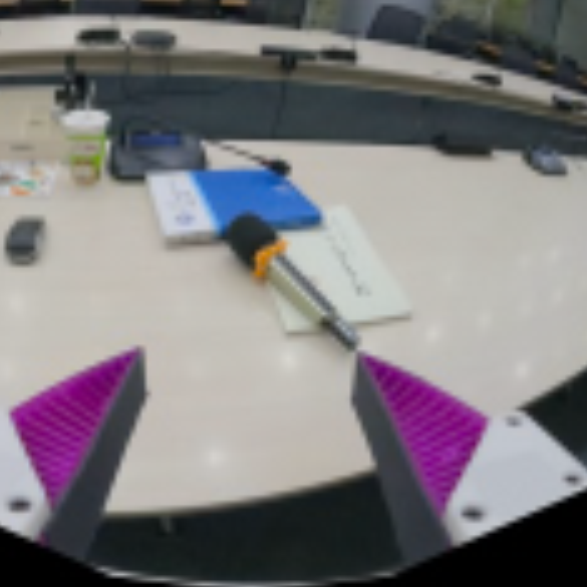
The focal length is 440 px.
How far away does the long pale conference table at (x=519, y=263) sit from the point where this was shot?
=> 87.3 centimeters
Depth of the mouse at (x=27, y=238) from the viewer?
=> 59.2 centimeters
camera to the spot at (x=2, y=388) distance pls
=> 43.5 centimeters
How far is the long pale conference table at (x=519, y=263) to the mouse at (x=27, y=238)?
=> 95.0 centimeters
